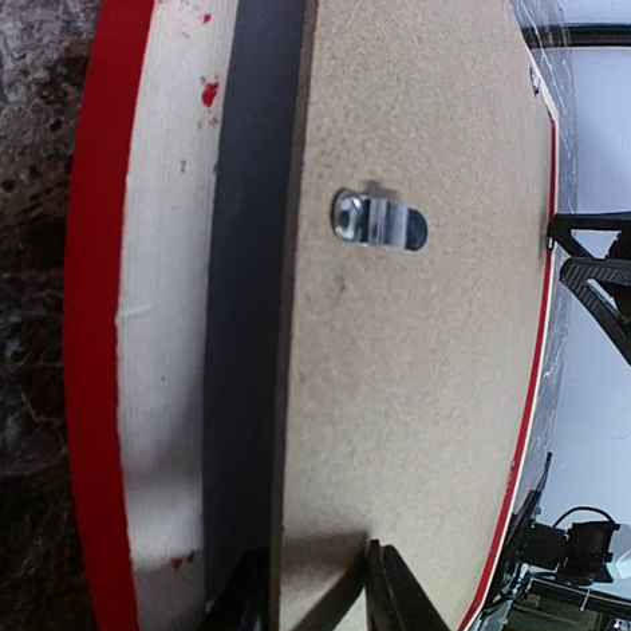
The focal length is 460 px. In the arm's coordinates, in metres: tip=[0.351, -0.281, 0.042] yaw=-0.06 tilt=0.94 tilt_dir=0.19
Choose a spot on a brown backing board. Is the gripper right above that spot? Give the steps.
Brown backing board: at (409, 347)
Going straight down, the gripper lands at: (321, 566)
Gap right in the picture ≈ 0.040 m
Gap up in the picture ≈ 0.041 m
Picture right, in the arm's axes = (cos(yaw), sin(yaw)) = (cos(-0.06), sin(-0.06)) = (0.998, -0.060)
Picture up, in the arm's axes = (-sin(yaw), cos(yaw)) = (0.060, 0.998)
Move = gap right × picture right + gap up × picture up = 0.040 × (0.998, -0.060) + 0.041 × (0.060, 0.998) = (0.042, 0.039) m
New position = tip + move = (0.351, -0.281) + (0.042, 0.039) = (0.393, -0.242) m
Distance to move = √(0.042² + 0.039²) = 0.057 m
Lined up (within 0.02 m)? 0.057 ≥ 0.02, so no
